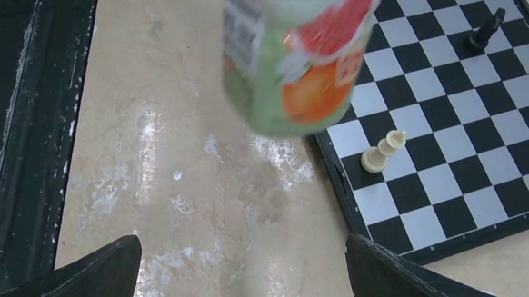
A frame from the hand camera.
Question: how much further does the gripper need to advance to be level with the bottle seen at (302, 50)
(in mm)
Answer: 96

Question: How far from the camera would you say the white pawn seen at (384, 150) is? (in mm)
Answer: 318

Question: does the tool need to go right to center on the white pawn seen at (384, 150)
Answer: yes

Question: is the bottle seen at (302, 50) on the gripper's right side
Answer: yes

